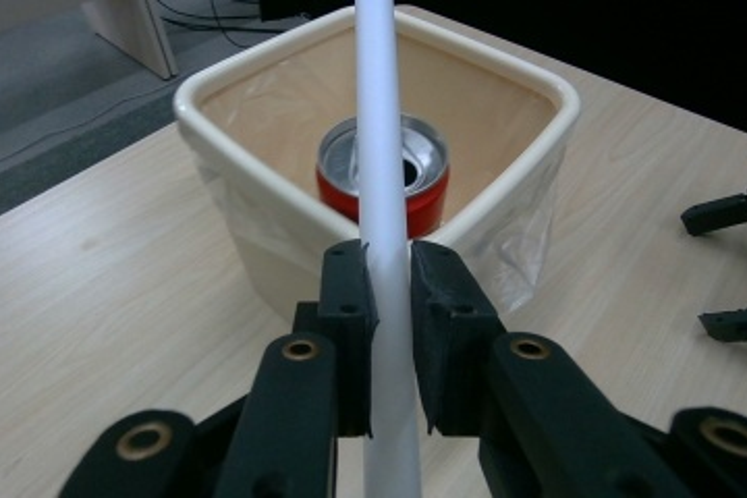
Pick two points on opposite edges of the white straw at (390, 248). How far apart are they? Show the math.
Physical span ≈ 1.0 cm
Edges: (363, 249), (406, 248)
Span in the image = √((406 - 363)² + (249 - 248)²) = 43 px
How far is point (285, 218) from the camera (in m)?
0.184
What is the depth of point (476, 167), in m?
0.296
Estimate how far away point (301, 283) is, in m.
0.236
